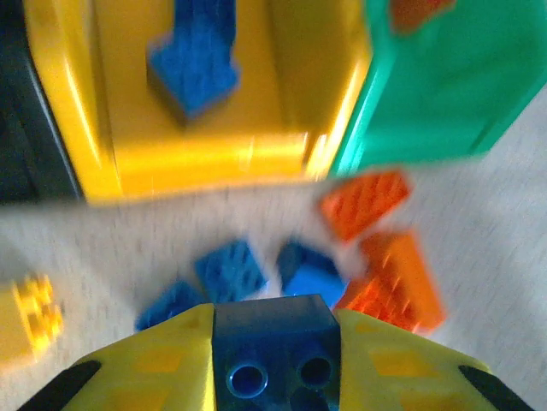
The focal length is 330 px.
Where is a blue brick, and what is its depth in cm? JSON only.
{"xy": [276, 346], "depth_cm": 7.2}
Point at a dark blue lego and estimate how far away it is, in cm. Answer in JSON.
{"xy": [181, 295], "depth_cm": 16.8}
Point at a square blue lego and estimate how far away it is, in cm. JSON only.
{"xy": [228, 271], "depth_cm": 17.6}
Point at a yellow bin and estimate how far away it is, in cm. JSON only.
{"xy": [302, 53], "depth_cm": 17.2}
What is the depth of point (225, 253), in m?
0.176
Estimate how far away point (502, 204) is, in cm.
27.0
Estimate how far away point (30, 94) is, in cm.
10.5
